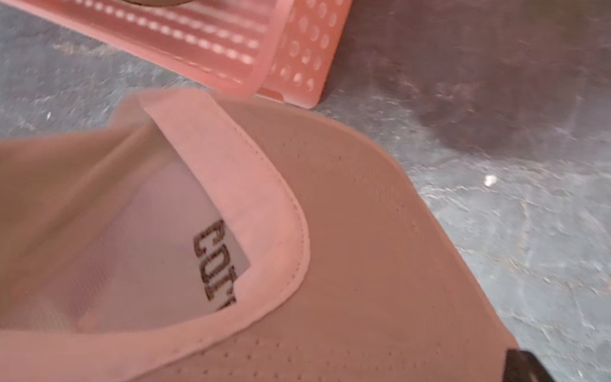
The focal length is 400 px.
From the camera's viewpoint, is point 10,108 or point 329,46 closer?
point 329,46

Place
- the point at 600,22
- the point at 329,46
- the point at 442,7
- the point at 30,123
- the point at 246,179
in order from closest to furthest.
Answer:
the point at 246,179 → the point at 600,22 → the point at 442,7 → the point at 329,46 → the point at 30,123

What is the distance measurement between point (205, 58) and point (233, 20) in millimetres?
38

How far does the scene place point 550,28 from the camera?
0.686 ft

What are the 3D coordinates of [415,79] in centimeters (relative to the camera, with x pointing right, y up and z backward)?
(7.5, 7.1, -25.5)

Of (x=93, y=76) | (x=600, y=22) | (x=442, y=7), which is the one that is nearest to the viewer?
(x=600, y=22)

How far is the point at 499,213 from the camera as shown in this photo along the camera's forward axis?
0.226m

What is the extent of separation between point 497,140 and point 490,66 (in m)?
0.045

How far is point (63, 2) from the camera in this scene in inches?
15.48

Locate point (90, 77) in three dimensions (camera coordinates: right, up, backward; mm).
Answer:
(-196, 103, -427)

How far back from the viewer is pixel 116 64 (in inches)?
16.15

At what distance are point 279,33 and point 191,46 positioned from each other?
166mm

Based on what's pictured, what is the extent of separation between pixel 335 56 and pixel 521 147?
146 millimetres

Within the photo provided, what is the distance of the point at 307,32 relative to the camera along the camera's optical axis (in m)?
0.245

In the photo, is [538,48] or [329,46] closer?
[538,48]

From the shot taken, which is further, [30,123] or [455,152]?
[30,123]

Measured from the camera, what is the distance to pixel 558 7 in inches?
8.12

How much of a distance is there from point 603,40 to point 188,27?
1.048 feet

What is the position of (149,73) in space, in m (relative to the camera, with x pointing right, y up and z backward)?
(-0.133, 0.100, -0.388)

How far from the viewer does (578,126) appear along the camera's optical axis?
0.201 m

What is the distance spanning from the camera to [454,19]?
0.790 ft

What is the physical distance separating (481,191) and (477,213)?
0.52 inches

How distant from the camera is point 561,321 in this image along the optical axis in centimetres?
20.8
